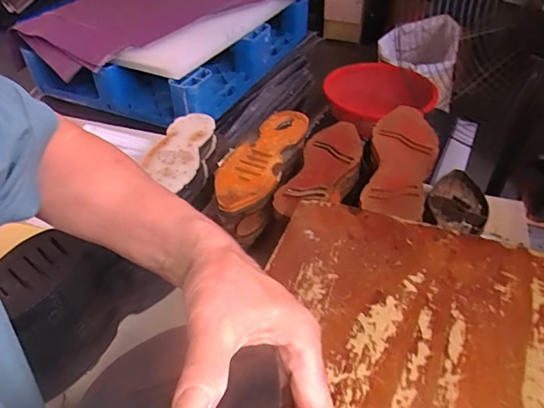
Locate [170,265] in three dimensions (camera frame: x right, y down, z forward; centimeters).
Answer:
(-7.3, 4.4, 30.1)

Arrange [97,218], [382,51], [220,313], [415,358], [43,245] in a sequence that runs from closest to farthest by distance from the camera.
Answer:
[220,313]
[97,218]
[415,358]
[43,245]
[382,51]

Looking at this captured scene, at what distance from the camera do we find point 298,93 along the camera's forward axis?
1706 millimetres

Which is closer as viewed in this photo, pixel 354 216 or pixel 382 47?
pixel 354 216

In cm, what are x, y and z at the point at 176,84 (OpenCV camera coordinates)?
(-24.2, -30.5, 106.8)

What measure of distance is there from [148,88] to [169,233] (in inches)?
40.48

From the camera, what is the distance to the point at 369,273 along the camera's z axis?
464 millimetres

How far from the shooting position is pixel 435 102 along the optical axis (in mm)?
1531

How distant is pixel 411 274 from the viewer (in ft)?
1.501

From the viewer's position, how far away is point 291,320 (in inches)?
9.45

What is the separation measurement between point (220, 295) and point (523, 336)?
322 millimetres

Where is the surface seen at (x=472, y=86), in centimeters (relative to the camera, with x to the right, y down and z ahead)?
(46.8, -27.4, 97.9)

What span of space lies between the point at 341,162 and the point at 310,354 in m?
0.516

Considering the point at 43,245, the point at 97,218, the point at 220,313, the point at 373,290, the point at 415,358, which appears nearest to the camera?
the point at 220,313

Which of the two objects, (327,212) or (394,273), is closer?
(394,273)

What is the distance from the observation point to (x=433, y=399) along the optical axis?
0.363 metres

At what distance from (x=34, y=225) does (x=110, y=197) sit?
0.267 meters

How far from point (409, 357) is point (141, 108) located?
102.5cm

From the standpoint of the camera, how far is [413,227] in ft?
1.670

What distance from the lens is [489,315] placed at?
1.377 ft

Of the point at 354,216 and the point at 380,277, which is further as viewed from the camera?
the point at 354,216

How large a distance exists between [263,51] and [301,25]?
30.7cm

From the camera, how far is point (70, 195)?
1.110 ft
